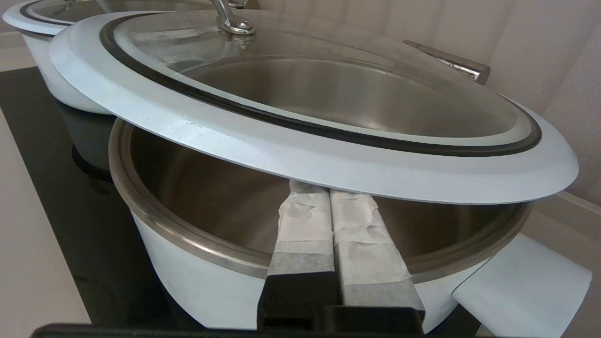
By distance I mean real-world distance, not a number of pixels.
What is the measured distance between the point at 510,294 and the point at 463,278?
0.027 m

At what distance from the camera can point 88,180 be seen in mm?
333

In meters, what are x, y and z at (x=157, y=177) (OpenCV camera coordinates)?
(-0.109, 0.006, 0.226)

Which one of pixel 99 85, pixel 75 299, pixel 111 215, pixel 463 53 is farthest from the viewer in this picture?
pixel 463 53

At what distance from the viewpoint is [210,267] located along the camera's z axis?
5.49 inches

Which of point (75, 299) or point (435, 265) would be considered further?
point (75, 299)

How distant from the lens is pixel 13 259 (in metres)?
0.253

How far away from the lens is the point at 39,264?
9.87 inches

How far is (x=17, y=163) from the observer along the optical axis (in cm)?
35.4

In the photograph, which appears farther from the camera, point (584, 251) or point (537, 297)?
point (584, 251)

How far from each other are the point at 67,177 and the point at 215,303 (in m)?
0.283

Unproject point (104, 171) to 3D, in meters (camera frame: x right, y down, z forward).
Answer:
(-0.228, 0.002, 0.345)

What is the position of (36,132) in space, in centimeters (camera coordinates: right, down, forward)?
(-36.2, -5.1, 40.5)

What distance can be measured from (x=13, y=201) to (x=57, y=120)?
17.6 centimetres

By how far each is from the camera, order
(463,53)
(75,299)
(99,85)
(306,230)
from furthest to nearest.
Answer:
(463,53) > (75,299) > (99,85) > (306,230)

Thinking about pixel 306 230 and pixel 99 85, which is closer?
pixel 306 230

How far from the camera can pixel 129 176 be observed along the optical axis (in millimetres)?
164

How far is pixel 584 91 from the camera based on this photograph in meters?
0.314

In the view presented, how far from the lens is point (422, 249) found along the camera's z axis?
24.9 cm

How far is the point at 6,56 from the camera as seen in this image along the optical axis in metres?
0.587

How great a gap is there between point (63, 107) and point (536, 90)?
2.111 ft

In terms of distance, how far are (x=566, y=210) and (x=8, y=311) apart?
540 mm

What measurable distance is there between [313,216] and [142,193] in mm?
103
